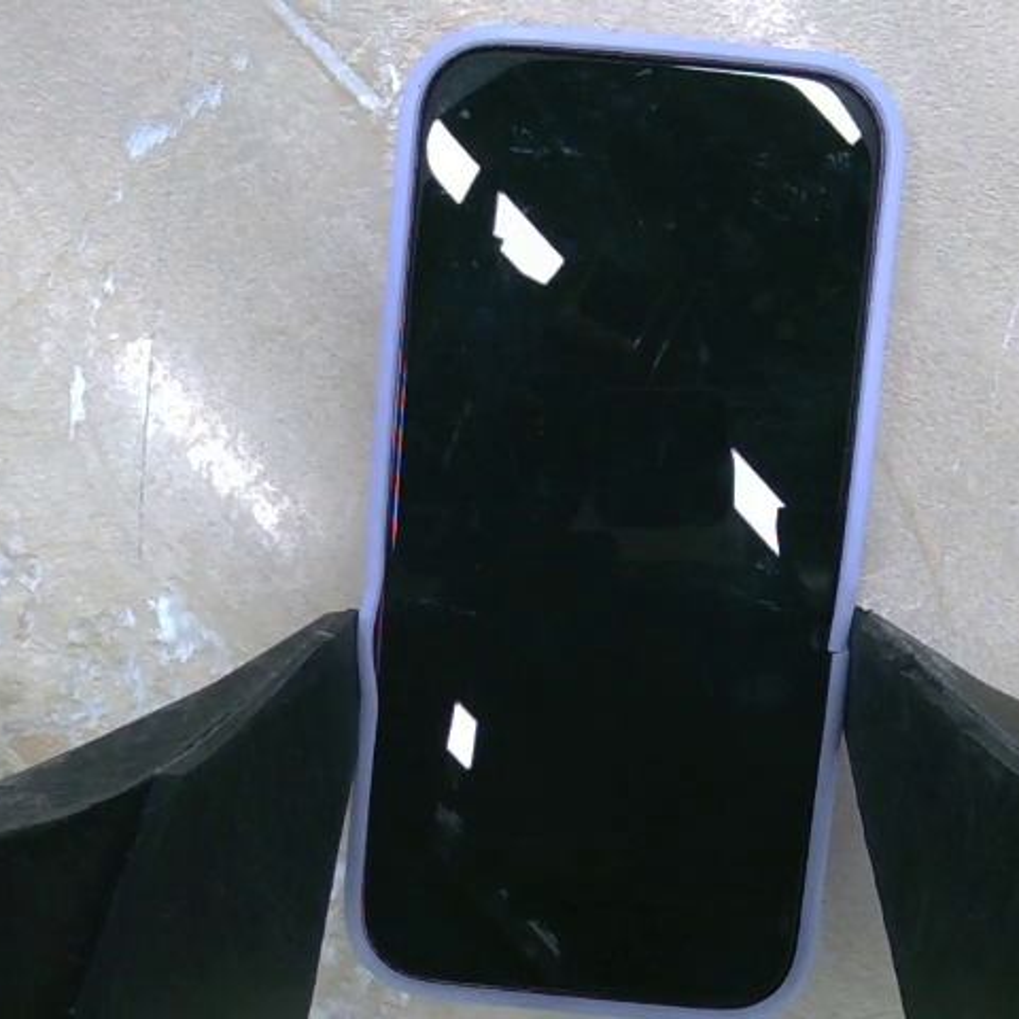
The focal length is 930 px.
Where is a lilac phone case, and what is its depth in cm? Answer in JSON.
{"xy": [650, 45], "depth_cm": 13.7}
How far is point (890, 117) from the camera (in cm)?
13.7
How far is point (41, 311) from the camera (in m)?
0.152
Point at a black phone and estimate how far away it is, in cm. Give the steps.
Location: (627, 425)
Endpoints: (371, 502), (859, 546)
Apparent size = √((859 - 371)² + (546 - 502)²) = 490 px
Real size ≈ 7.5 cm
Distance from the camera = focal length · real size / apparent size = 930 · 7.5 / 490 = 14.2 cm
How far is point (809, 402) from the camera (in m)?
0.140
